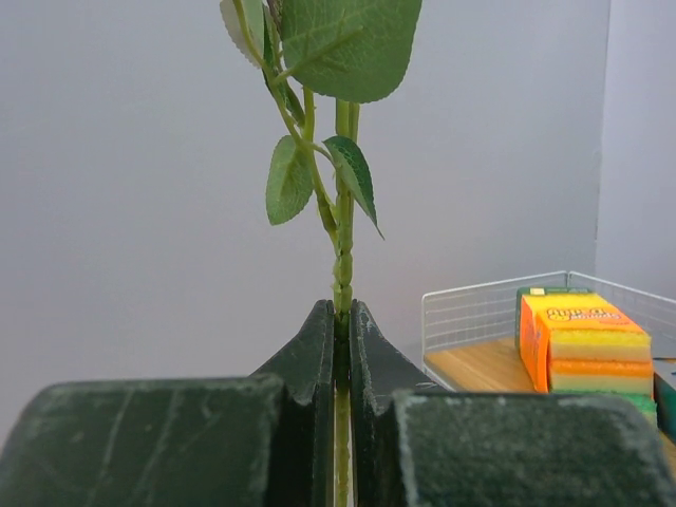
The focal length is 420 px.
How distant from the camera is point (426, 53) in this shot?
0.435m

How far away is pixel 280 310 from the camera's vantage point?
0.459 metres

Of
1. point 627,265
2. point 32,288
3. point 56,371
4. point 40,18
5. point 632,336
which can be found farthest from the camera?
point 627,265

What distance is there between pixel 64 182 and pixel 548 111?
0.516m

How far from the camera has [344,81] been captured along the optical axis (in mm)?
122

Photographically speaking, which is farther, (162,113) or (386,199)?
(386,199)

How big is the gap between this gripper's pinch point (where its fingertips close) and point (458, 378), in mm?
284

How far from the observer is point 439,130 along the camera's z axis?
448 mm

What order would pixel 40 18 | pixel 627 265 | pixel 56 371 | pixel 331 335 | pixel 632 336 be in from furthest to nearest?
1. pixel 627 265
2. pixel 56 371
3. pixel 40 18
4. pixel 632 336
5. pixel 331 335

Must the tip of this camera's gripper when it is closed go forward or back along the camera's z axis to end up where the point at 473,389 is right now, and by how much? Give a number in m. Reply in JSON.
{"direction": "back", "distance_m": 0.116}

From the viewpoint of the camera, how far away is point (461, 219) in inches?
18.39

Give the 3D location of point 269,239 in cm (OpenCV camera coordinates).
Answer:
(-8.0, -2.2, 43.5)

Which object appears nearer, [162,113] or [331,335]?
[331,335]

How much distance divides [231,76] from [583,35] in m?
0.414

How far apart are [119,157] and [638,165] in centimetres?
55.8

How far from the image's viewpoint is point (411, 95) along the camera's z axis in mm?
436

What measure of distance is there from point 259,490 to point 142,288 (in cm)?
42.9

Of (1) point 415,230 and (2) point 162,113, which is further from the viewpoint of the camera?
(1) point 415,230

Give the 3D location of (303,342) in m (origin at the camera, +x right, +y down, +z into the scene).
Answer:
(-0.011, 0.020, 0.102)

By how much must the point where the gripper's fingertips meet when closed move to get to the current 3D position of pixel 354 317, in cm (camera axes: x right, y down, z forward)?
(0.4, -0.1, -2.7)

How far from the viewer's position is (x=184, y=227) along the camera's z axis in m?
0.403

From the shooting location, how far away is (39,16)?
33.9 cm

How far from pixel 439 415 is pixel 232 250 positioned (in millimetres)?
414

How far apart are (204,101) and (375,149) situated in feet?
0.567

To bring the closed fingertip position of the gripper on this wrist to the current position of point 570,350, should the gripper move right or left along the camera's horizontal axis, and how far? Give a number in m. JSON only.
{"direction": "right", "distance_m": 0.175}

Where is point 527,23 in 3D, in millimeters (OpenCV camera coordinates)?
(205, -268, 466)

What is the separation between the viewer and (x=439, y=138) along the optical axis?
449 millimetres
